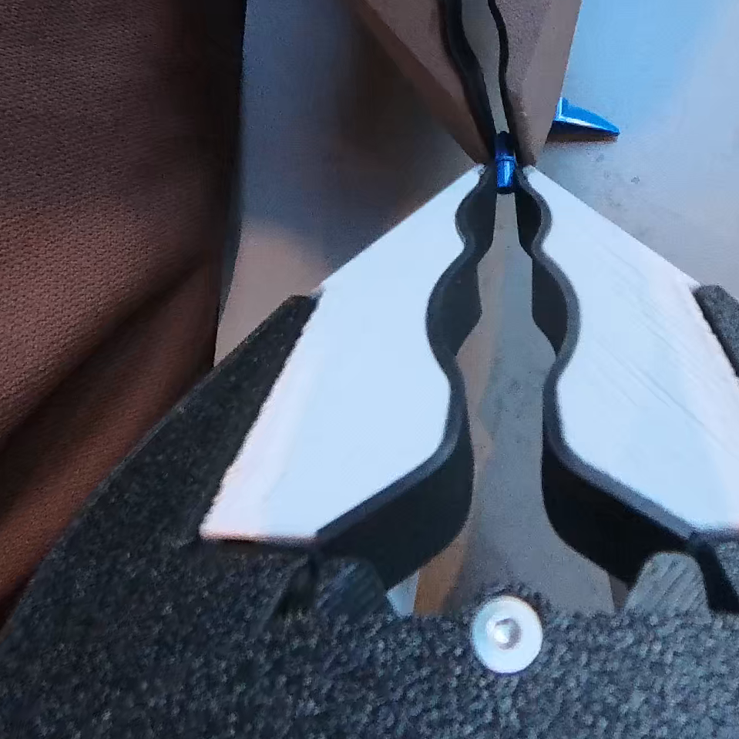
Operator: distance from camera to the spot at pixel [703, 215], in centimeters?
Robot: 15.4 cm
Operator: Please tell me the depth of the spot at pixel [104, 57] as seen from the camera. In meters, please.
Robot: 0.156 m
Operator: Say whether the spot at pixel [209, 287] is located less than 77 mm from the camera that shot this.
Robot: no
